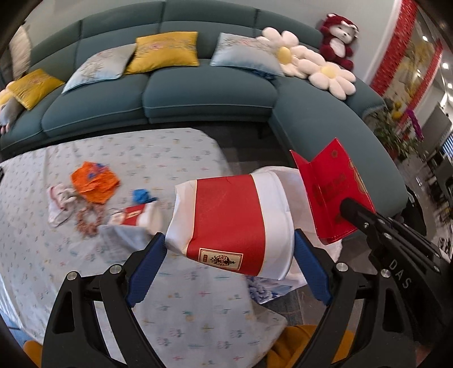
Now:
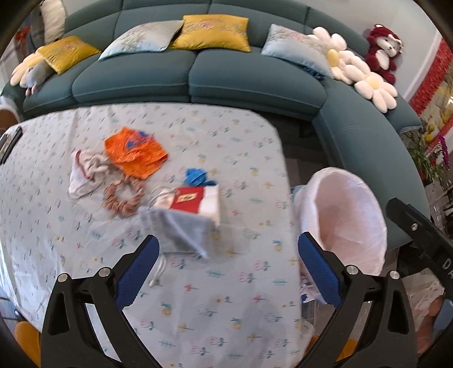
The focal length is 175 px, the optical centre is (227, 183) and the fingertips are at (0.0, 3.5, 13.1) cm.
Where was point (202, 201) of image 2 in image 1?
[140, 215]
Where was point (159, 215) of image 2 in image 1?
[112, 230]
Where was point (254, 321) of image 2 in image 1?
[204, 314]
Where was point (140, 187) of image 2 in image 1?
[100, 210]
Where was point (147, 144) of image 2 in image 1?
[103, 174]
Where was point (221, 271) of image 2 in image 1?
[167, 271]
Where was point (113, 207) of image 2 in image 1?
[82, 229]
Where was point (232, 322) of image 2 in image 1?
[185, 314]
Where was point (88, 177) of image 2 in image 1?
[62, 208]
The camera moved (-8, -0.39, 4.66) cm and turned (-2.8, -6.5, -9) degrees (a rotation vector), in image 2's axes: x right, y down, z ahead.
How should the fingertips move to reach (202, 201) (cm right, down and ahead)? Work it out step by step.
Same point in image 1: (140, 215)
Lens distortion: too large to triangulate
Estimated depth ≈ 21.6 cm
Right of the camera = (x − centre x) × depth / focal length = (202 − 227) × 21.6 / 175 = -3.1 cm
Down from the camera = (y − centre y) × depth / focal length = (201 − 183) × 21.6 / 175 = 2.2 cm
From the fingertips = (right, down, depth) − fingertips = (-3.1, 2.2, 21.6) − (0.0, 3.5, 13.1) = (-3.1, -1.3, 8.5) cm
Between the fingers? no
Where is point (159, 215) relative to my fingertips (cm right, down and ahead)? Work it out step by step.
Same point in image 1: (112, 230)
Lens distortion: too large to triangulate
Estimated depth ≈ 19.7 cm
Right of the camera ≈ -8.1 cm
Down from the camera ≈ 3.8 cm
From the fingertips = (right, down, depth) − fingertips = (-8.1, 3.8, 19.7) − (0.0, 3.5, 13.1) = (-8.1, 0.3, 6.6) cm
Between the fingers? no
